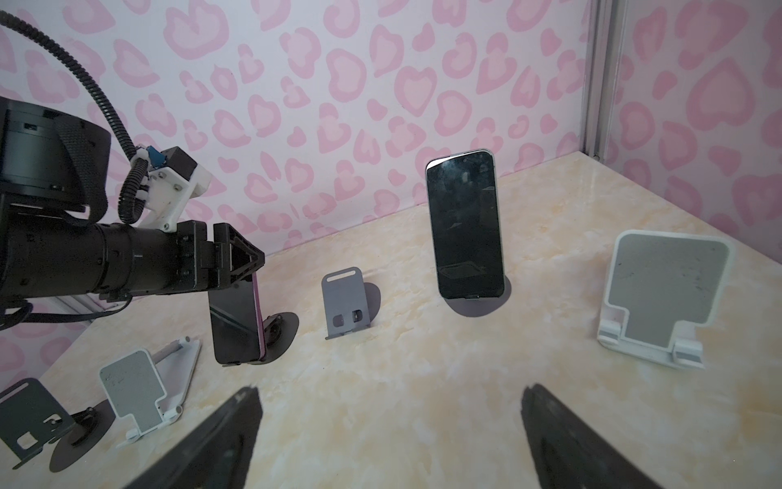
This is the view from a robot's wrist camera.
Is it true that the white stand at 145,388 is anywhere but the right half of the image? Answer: yes
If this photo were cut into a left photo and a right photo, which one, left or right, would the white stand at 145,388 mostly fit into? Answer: left
